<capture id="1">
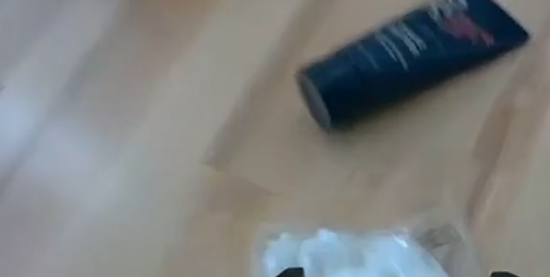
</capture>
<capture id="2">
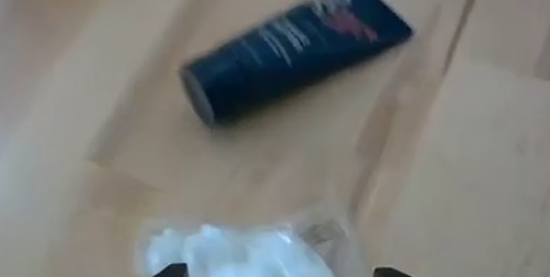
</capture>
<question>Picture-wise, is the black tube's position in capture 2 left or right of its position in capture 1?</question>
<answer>left</answer>
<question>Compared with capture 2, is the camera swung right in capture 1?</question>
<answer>no</answer>
